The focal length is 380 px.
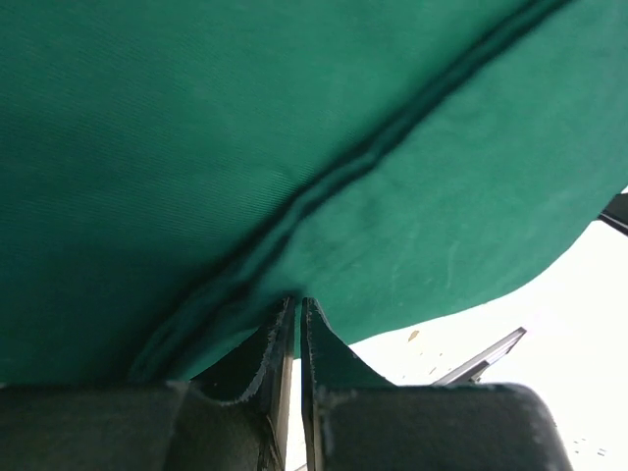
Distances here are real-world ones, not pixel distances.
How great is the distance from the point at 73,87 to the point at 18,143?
14 millimetres

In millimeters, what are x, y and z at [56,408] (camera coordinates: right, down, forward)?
(-22, 14, 32)

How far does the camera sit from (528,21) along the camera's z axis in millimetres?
137

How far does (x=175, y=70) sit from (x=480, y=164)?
0.443 feet

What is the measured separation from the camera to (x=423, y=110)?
133mm

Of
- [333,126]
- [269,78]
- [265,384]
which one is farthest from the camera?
[333,126]

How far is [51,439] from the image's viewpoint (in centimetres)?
3.0

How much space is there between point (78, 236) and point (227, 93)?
4.7 centimetres

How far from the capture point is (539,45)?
14.6cm

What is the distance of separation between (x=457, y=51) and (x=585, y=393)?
0.887 m

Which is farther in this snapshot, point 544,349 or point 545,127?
point 544,349

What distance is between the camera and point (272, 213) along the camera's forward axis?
0.118 m

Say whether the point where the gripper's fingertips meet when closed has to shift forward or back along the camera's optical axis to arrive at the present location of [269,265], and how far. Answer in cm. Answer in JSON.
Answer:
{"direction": "back", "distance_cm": 2.4}

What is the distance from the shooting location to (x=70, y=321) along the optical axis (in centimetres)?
9.6

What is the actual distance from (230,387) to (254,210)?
0.055 metres

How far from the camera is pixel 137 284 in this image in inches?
4.06

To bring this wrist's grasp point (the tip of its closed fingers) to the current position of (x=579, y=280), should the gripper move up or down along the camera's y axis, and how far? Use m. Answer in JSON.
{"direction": "down", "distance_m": 0.058}

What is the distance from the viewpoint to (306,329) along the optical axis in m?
0.108

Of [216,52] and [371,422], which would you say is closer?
[371,422]

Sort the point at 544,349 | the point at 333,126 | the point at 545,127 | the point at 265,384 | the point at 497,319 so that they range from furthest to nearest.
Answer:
the point at 544,349, the point at 497,319, the point at 545,127, the point at 333,126, the point at 265,384

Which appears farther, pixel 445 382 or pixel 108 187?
pixel 445 382

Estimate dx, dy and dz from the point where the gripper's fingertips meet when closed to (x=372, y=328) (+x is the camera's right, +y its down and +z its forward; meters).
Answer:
(0.035, 0.022, 0.050)

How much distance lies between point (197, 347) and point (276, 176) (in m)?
0.060

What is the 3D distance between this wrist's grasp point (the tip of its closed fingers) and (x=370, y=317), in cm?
5.4

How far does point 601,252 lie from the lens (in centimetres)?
72.7

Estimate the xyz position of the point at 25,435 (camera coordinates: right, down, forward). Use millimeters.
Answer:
(-24, 16, 30)

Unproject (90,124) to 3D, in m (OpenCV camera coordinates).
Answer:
(-0.046, -0.023, 0.075)
